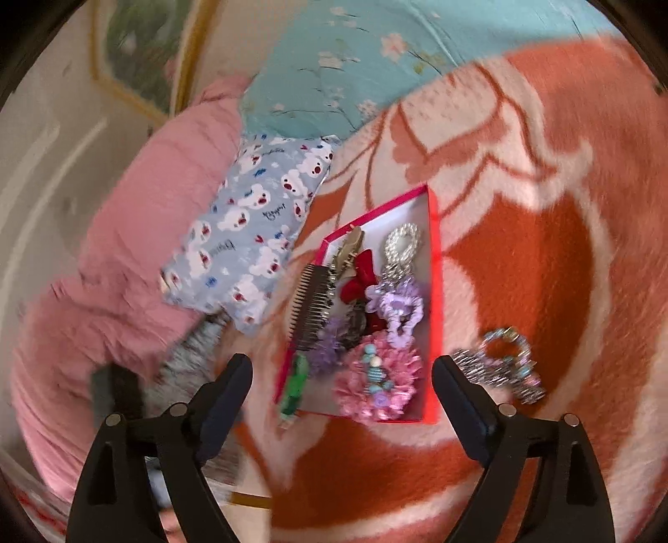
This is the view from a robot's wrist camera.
Next, the distance between the pillow located at column 255, row 226 and the spot at column 311, row 280.

approximately 26.8 cm

Find the distance between the pillow located at column 255, row 226 and the camera.

approximately 54.0 cm

is the spot at column 311, row 280 nearer to camera compared to the duvet located at column 125, row 251
Yes or no?

yes

Determine whether the spot at column 274, row 297 or the spot at column 483, row 419 is closer to the camera.

the spot at column 483, row 419

From the duvet located at column 125, row 251, how far is the spot at column 183, row 296?

approximately 20.5 cm

How far away from the viewer does the spot at column 254, row 348 sit?

approximately 49.0 cm

What's the camera depth reading for the spot at column 183, row 296?

approximately 54.1 cm

